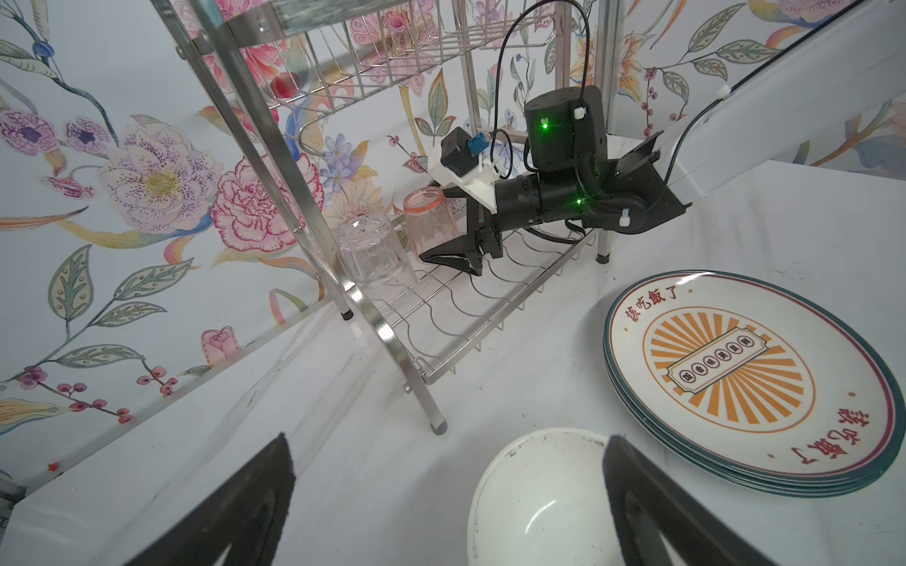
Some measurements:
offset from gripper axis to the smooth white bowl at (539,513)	right 6 cm; down 15 cm
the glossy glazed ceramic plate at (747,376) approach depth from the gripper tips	15 cm
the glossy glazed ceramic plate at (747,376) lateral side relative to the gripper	right
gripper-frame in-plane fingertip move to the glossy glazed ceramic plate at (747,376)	right 27 cm; down 12 cm
